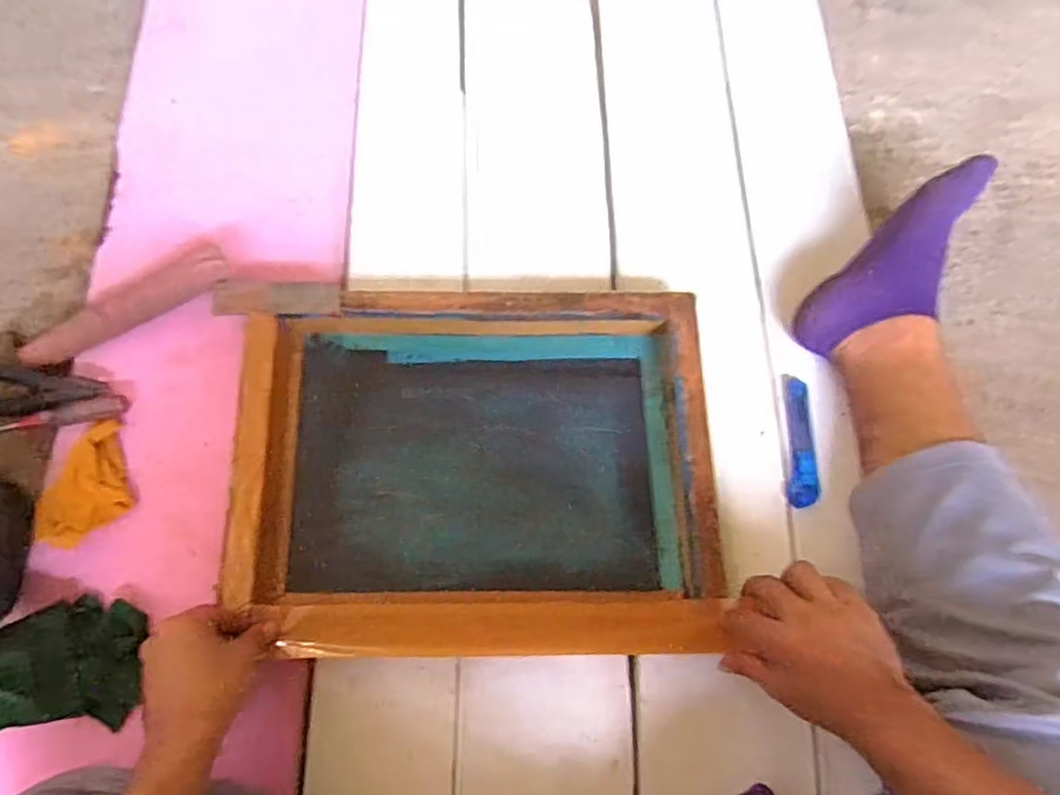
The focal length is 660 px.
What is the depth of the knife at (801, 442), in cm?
67.7
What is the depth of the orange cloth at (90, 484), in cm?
65.5
